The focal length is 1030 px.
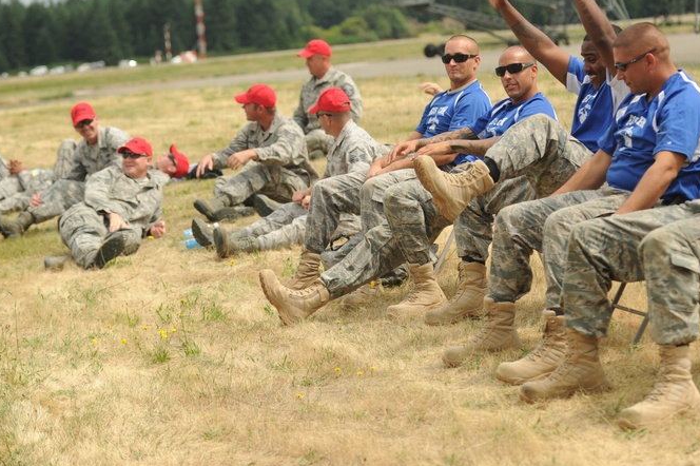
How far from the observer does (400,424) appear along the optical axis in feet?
16.8

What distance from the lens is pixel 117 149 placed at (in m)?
10.8

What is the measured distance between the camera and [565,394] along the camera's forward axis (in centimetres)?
511

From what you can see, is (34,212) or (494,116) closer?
(494,116)

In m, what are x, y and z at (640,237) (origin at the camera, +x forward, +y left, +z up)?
(4.90, -1.38, -0.02)

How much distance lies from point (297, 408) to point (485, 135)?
2.49 metres

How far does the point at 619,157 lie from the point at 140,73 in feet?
178

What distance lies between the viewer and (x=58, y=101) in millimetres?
36440

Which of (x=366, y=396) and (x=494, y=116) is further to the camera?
(x=494, y=116)

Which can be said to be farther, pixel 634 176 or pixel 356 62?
pixel 356 62

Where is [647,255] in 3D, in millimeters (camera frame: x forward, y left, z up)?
(4676, -1353, -103)

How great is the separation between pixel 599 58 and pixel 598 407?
2.44m

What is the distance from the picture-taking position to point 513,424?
4808 mm

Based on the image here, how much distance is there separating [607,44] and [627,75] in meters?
1.02

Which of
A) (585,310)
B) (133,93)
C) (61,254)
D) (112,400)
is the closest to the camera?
(585,310)

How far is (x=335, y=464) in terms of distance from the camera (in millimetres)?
4754

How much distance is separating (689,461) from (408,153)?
3533 mm

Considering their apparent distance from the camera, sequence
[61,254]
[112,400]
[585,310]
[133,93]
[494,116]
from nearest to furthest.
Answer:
[585,310] < [112,400] < [494,116] < [61,254] < [133,93]

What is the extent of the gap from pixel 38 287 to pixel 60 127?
1741 centimetres

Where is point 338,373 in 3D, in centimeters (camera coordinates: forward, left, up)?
(602, 6, -82)

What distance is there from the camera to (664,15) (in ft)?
128

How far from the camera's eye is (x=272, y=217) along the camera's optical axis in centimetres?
978

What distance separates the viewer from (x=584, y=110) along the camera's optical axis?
259 inches
